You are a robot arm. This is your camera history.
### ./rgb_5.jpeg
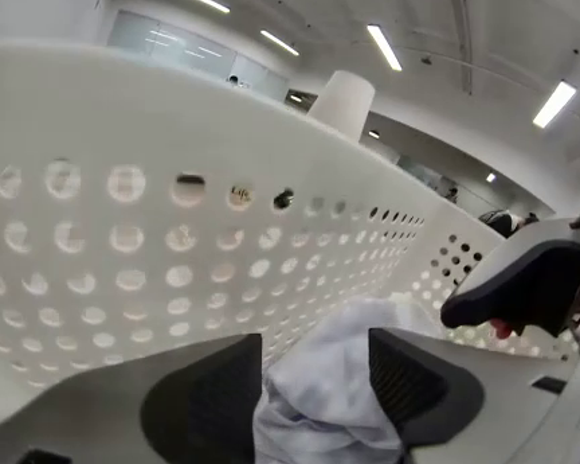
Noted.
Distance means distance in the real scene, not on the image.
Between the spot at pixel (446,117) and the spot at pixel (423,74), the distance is three feet.
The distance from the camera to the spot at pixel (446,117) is ten feet.
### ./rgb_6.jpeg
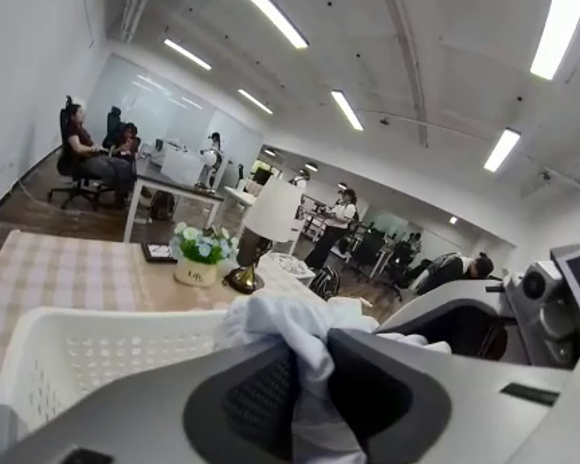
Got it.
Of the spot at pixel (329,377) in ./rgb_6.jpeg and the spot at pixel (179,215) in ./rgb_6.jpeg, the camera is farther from the spot at pixel (179,215) in ./rgb_6.jpeg.
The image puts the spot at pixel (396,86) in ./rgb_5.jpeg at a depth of eleven feet.
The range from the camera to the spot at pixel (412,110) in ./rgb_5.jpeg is eleven feet.
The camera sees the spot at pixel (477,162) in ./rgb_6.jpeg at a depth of ten feet.
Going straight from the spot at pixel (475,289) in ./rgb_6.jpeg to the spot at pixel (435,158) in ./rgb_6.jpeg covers sixteen feet.
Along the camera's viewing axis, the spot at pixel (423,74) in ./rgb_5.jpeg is ten feet out.
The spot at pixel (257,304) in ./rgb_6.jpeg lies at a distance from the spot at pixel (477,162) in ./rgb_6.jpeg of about seventeen feet.
